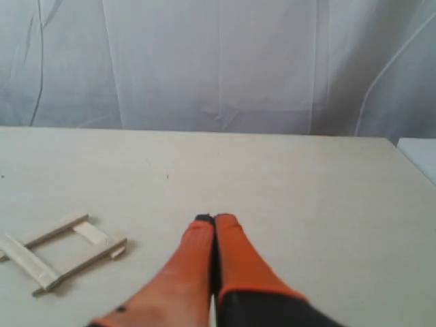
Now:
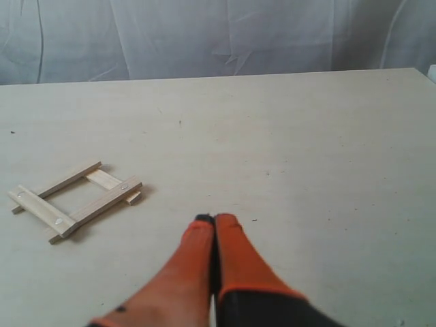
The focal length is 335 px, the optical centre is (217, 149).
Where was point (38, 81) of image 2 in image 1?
[31, 124]
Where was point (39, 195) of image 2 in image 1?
[25, 245]
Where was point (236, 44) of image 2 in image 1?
[224, 104]
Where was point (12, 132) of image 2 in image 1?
[2, 176]
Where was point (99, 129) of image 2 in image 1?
[89, 178]
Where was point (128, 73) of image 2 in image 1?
[121, 122]
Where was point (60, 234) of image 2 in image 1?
[44, 287]
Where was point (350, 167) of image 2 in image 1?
[323, 234]
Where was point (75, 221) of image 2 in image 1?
[59, 274]
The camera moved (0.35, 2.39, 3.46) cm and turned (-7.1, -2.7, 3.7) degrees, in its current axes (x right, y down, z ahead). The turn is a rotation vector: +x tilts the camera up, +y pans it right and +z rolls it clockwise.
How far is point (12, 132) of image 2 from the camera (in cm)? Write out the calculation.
Match in image 1: (2, 176)
Lens distortion: small
Corrected for the turn = (2, 176) rotated by (7.1, 2.7, -3.7) degrees = (25, 147)
Disparity in y = 147 - 132 = 15 px
Pixels from centre = 147 - 149 = -2 px
Depth = (focal length * move down - pixels from centre * move ahead) / disparity = (335 * 2.39 - (-2) * 3.46) / 15 = (800.65 - (-6.92)) / 15 = 807.57 / 15 = 53.8 cm
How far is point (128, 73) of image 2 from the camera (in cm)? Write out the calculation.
Match in image 1: (121, 122)
Lens distortion: small
Corrected for the turn = (121, 122) rotated by (7.1, 2.7, -3.7) degrees = (134, 86)
Disparity in y = 86 - 73 = 13 px
Pixels from centre = 86 - 149 = -63 px
Depth = (focal length * move down - pixels from centre * move ahead) / disparity = (335 * 2.39 - (-63) * 3.46) / 13 = (800.65 - (-217.98)) / 13 = 1018.63 / 13 = 78.4 cm
